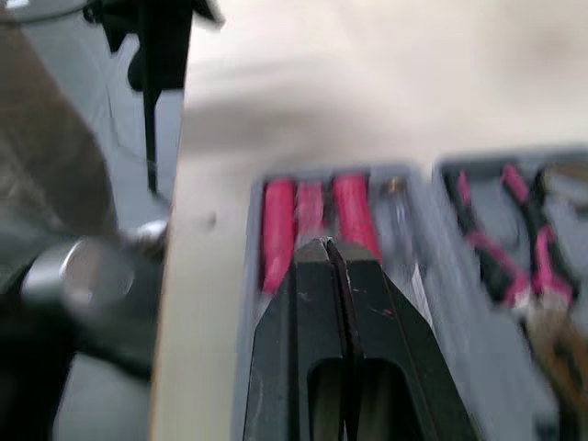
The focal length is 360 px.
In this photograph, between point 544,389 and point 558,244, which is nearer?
point 544,389

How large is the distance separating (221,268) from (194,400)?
81 mm

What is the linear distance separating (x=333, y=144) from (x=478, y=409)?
21.4cm

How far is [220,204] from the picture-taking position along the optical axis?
27.7cm

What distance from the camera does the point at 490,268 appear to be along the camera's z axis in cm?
19.8

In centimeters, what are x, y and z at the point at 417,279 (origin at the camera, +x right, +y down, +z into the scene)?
(7.0, 3.3, 20.1)

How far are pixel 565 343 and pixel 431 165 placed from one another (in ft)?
0.478

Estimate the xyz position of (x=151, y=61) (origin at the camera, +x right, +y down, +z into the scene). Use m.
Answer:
(-0.323, -0.363, 0.800)

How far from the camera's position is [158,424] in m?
0.185

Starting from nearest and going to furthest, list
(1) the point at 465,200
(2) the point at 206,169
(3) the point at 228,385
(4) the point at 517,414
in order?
(4) the point at 517,414, (3) the point at 228,385, (1) the point at 465,200, (2) the point at 206,169

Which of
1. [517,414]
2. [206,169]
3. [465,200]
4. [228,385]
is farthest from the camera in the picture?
[206,169]

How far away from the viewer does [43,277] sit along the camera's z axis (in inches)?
12.18

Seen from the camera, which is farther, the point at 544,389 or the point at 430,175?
the point at 430,175

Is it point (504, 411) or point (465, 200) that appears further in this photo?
point (465, 200)

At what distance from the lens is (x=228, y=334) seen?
208 mm

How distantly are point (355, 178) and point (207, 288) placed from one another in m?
0.125

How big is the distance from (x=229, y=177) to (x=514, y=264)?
0.692 ft

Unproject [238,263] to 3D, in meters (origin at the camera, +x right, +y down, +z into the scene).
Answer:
(-0.037, 0.028, 0.240)

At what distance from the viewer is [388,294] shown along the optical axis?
67mm

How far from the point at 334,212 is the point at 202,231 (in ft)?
0.319

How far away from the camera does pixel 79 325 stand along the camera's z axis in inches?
12.28

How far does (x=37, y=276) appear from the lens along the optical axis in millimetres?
311

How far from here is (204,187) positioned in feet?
0.954
